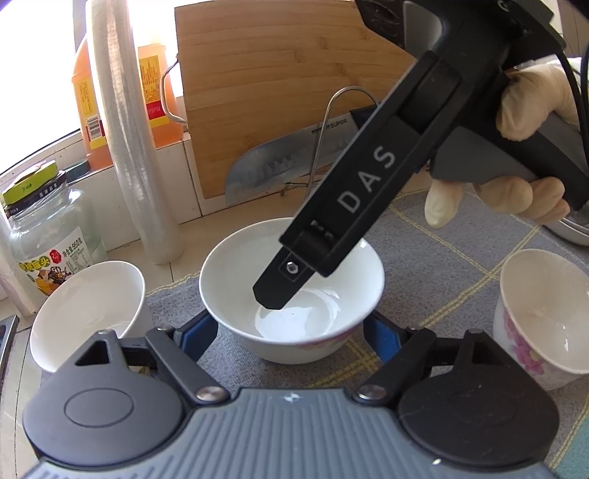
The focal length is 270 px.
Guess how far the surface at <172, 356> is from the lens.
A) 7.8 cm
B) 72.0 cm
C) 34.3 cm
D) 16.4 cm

A)

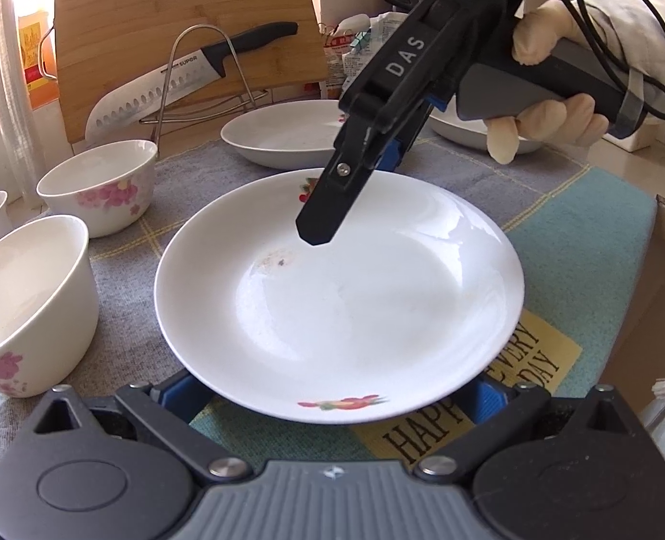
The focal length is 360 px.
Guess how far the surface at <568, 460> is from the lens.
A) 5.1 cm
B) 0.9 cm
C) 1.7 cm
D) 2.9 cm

A)

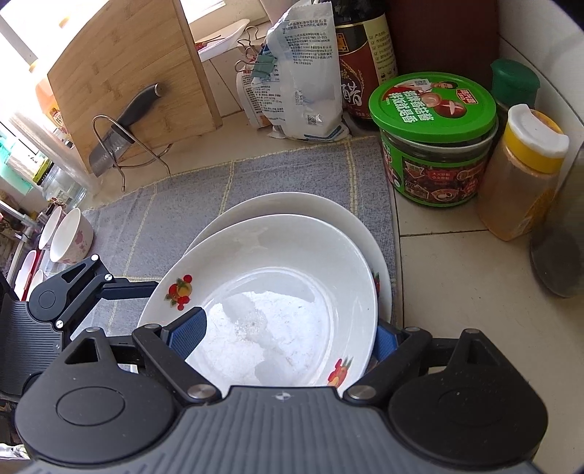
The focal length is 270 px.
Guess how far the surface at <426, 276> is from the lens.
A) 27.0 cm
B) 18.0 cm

B)

